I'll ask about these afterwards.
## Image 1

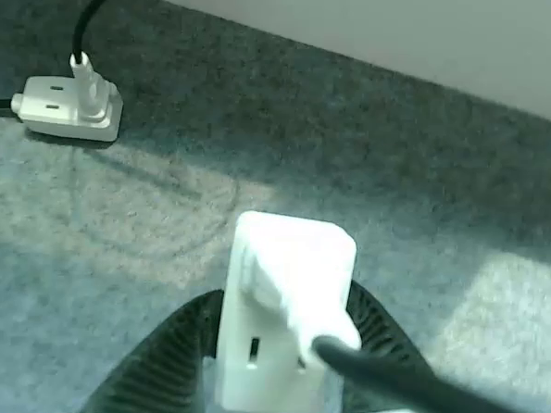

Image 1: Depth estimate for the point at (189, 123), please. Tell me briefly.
Estimated at 268 mm.
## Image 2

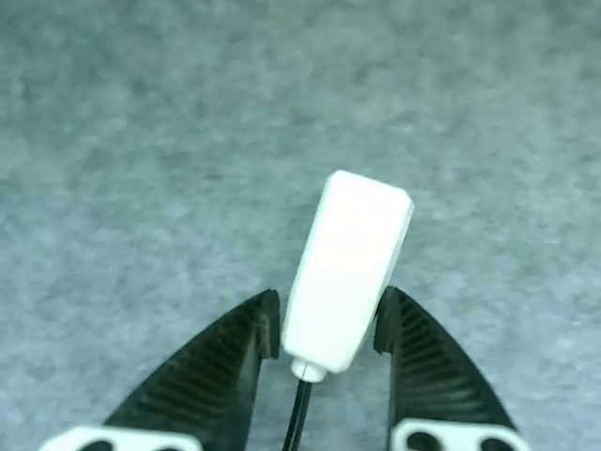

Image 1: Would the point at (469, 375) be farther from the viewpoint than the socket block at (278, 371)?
Yep
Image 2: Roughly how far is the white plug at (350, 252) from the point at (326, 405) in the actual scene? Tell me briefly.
They're about 88 mm apart.
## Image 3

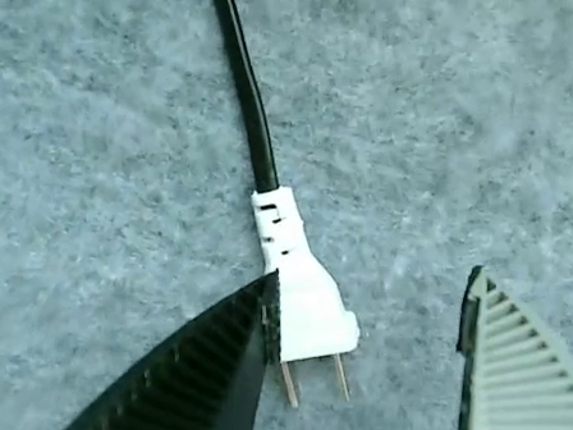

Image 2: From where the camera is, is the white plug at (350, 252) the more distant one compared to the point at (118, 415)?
Yep
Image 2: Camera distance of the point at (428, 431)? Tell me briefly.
Estimated at 76 mm.
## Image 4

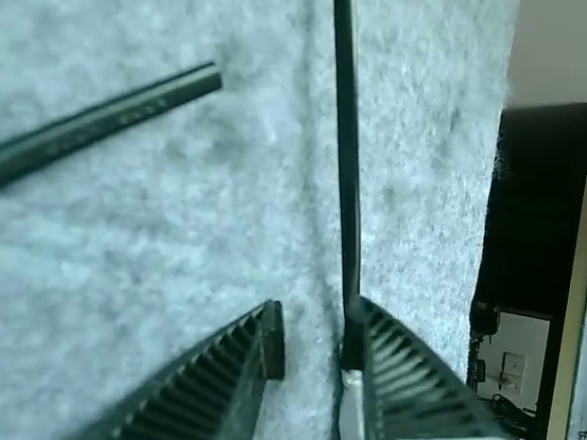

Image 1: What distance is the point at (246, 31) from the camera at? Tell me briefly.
Somewhere near 293 mm.
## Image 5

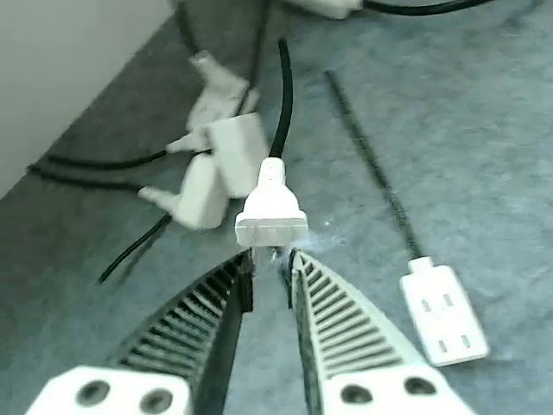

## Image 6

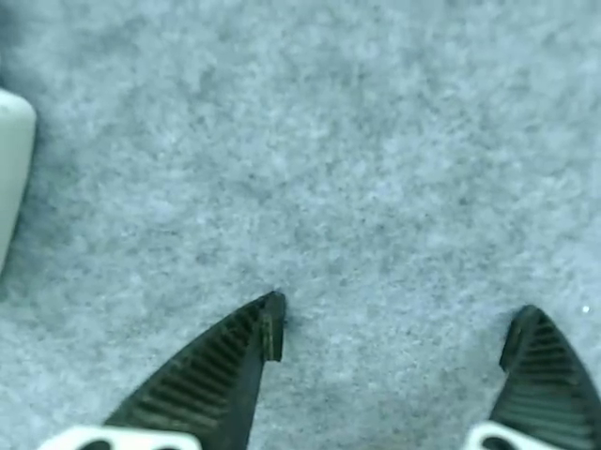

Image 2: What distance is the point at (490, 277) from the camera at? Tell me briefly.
181 mm.
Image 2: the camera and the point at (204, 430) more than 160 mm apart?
Nope
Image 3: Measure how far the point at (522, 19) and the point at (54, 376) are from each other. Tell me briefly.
Straight line: 141 mm.
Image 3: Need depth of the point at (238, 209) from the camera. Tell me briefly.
Estimated at 139 mm.
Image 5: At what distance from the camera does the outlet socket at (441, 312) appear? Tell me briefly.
Maybe 203 mm.
